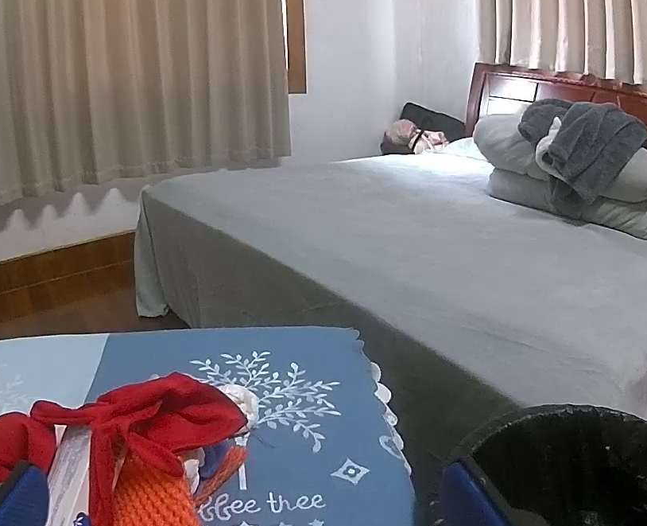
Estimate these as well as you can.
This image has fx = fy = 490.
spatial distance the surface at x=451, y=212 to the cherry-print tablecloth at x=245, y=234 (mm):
not visible
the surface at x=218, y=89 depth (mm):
2255
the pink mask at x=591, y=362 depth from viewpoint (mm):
not visible
